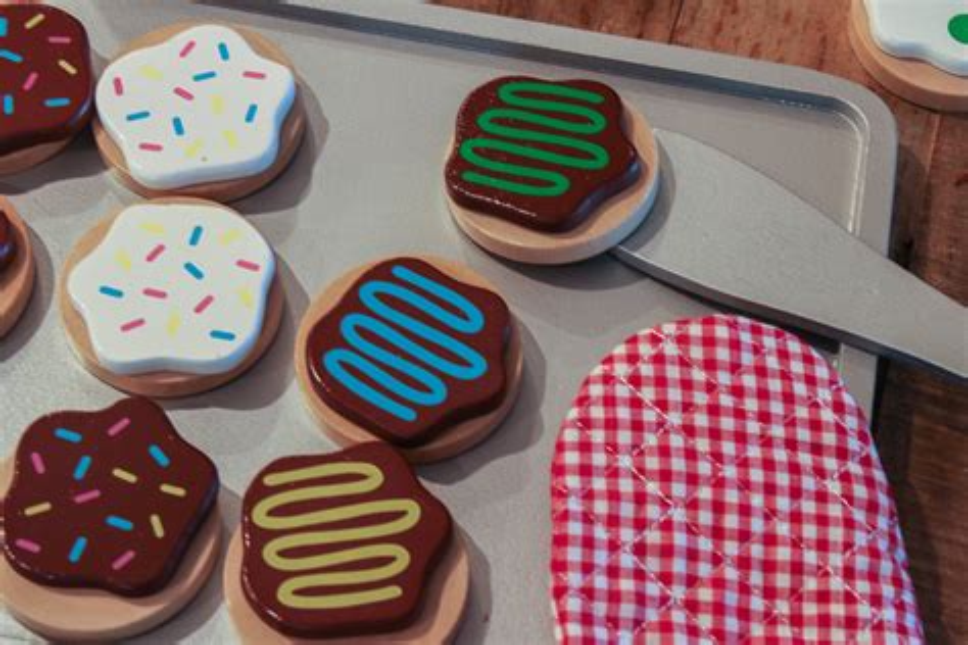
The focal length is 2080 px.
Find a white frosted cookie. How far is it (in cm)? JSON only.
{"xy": [174, 290], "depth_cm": 59.1}
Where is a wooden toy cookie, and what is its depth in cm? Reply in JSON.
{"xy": [409, 358], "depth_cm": 58.2}
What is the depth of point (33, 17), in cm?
63.4
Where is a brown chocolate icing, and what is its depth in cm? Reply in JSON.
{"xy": [340, 543], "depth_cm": 55.2}
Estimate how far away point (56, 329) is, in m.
0.597
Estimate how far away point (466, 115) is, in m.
0.621
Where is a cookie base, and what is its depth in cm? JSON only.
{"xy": [448, 435], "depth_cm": 57.6}
